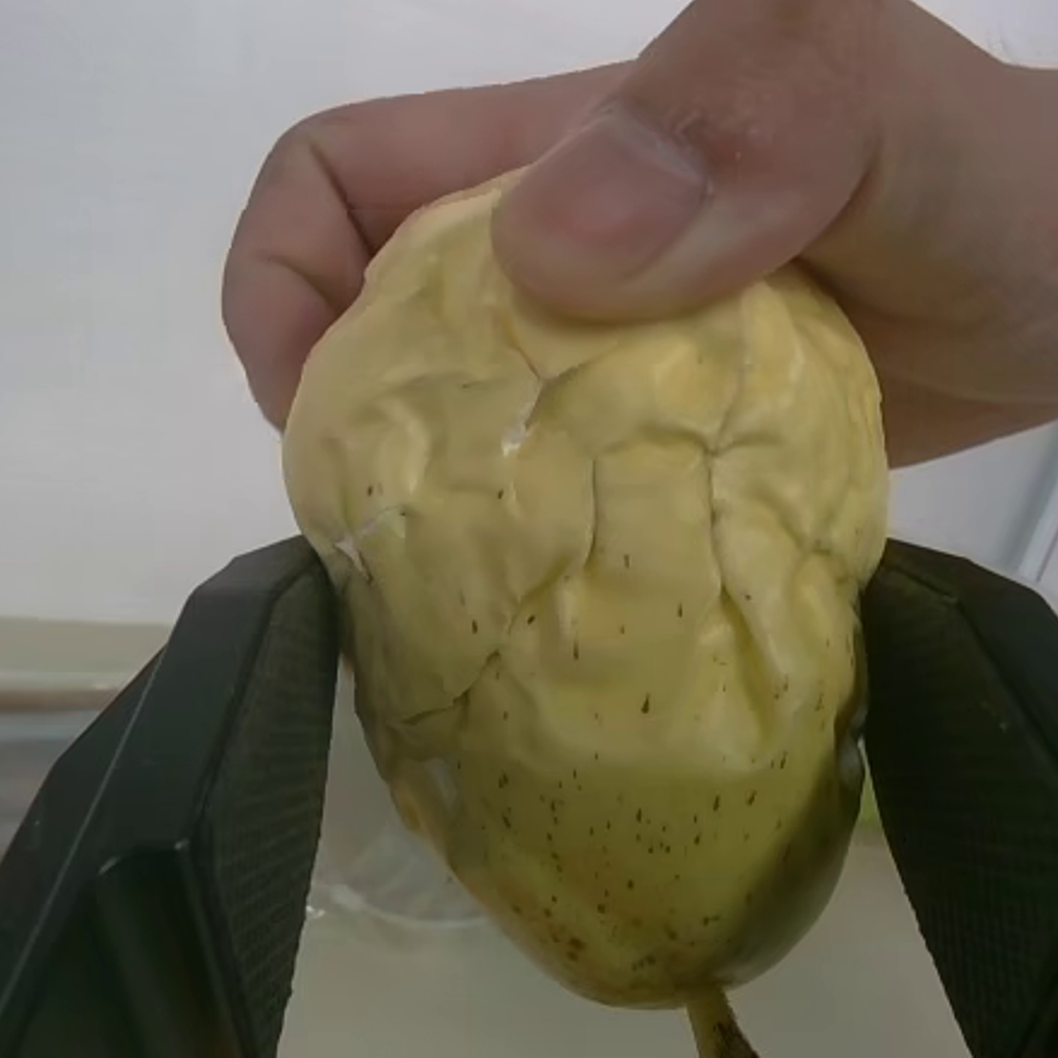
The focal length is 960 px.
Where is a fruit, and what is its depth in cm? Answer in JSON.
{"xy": [594, 538], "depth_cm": 7.6}
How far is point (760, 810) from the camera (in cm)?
7.7
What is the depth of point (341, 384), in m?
0.089
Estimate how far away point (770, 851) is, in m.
0.078
